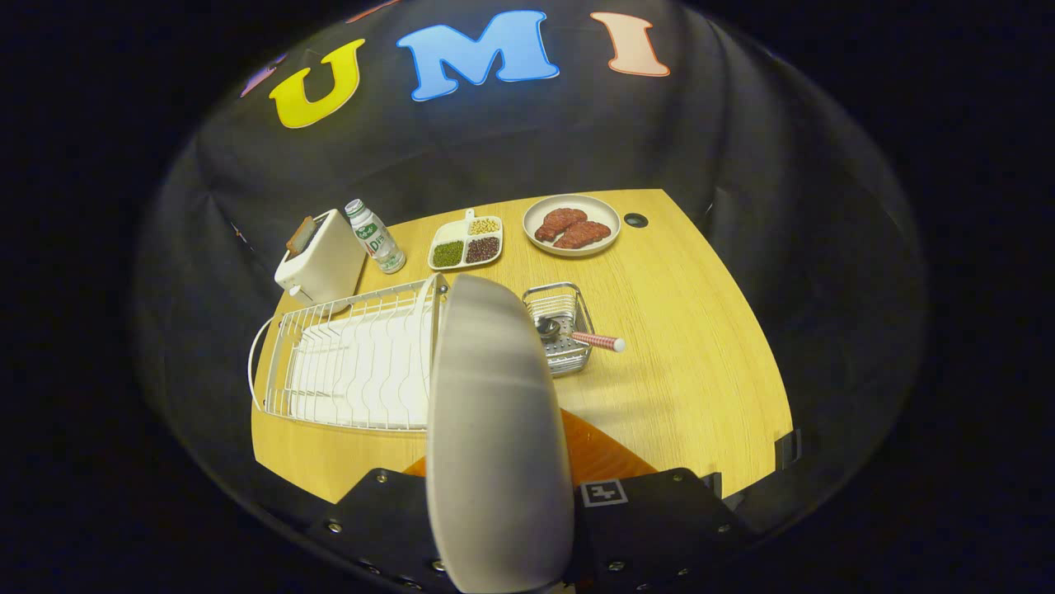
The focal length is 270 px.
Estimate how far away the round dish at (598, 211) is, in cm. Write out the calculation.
Physical size ≈ 20.5 cm
Edges: (522, 225), (621, 225)
Apparent size = 621 − 522 = 99 px
Distance from the camera = focal length × physical size / apparent size = 270 × 20.5 / 99 = 55.9 cm
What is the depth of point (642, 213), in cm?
56.0
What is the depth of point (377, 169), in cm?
53.6
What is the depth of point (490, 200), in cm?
70.7
